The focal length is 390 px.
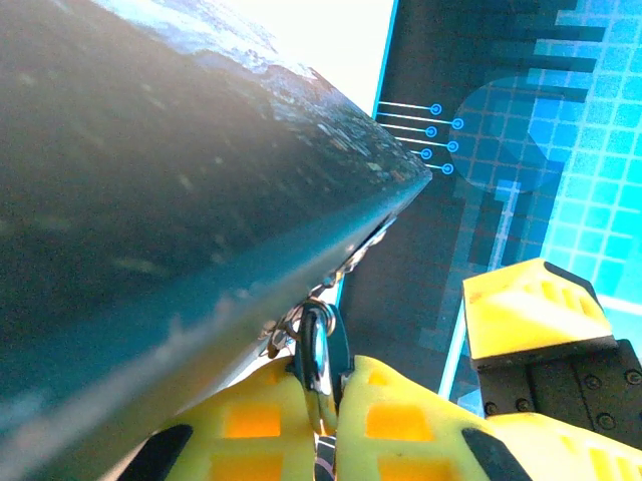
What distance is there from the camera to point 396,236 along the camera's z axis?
681 mm

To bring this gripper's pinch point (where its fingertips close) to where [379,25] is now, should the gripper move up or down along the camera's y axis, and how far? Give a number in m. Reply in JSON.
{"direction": "up", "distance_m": 0.338}

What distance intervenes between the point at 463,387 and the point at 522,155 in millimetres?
394

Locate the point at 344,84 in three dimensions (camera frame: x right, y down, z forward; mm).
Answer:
(28, -185, 464)

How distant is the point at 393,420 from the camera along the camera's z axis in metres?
0.068

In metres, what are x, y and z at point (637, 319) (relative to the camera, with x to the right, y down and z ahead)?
(0.464, 0.116, 0.566)

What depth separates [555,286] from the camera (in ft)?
0.512

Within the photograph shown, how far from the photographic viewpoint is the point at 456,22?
62.1 cm

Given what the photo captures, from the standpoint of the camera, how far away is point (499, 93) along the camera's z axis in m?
0.610

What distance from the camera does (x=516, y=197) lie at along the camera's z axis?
0.614 metres

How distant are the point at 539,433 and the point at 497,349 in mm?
70

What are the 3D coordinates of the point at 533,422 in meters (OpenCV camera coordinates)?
(0.062, 0.053, 0.113)

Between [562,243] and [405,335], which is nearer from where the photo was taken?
[562,243]

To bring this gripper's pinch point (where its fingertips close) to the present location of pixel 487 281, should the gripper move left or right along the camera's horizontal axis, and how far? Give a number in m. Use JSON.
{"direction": "right", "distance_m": 0.063}

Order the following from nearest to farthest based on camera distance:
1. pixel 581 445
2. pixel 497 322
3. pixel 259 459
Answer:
1. pixel 259 459
2. pixel 581 445
3. pixel 497 322

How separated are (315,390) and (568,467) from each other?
3.38 inches

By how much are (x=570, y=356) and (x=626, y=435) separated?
1.36 inches

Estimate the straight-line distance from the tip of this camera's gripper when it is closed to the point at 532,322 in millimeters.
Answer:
103

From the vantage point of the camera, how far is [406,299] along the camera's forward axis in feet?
2.249

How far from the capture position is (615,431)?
0.513ft

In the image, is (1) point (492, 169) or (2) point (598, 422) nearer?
(2) point (598, 422)

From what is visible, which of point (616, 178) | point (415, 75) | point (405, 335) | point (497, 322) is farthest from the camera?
point (405, 335)

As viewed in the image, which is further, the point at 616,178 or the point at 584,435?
the point at 616,178

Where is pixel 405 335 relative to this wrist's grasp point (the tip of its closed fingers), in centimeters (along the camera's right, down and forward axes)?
(14.9, 13.5, 59.9)

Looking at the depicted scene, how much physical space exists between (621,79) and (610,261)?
0.860 ft

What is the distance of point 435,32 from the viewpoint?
24.93 inches

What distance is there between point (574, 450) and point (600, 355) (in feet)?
0.253
